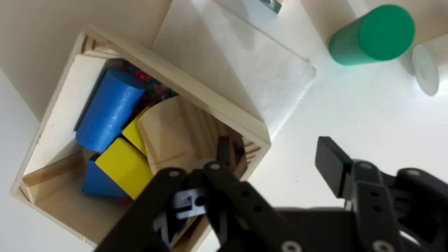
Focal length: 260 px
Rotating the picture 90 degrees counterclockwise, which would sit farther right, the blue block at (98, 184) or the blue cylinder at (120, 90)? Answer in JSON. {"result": "the blue block"}
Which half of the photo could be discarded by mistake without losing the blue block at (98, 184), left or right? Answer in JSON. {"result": "right"}
